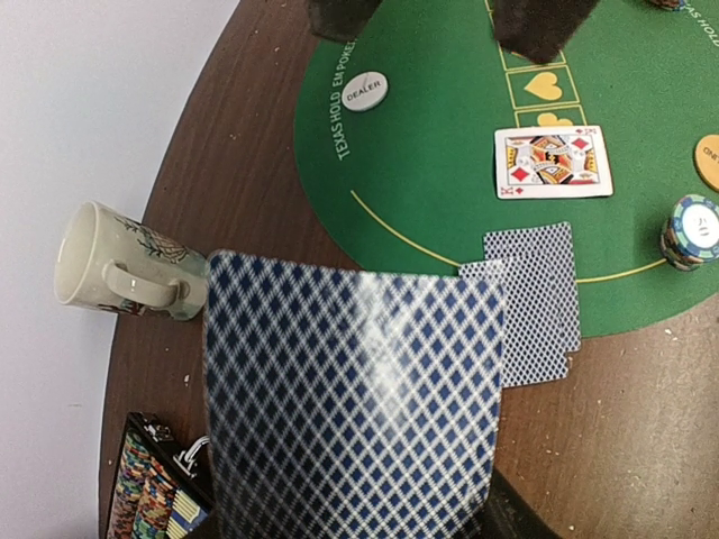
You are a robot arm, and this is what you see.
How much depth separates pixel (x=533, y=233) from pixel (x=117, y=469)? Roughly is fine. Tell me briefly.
Looks like 7 centimeters.
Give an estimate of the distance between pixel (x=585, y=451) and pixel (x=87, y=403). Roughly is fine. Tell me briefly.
56 centimeters or so.
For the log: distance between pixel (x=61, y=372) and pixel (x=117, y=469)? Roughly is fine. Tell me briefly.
Around 16 centimeters.
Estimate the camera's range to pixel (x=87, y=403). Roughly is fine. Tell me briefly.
39 centimeters from the camera.
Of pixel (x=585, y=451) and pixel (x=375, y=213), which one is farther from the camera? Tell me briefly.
Pixel (x=375, y=213) is farther.
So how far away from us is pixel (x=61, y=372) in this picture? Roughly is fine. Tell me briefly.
Looks like 36 centimeters.
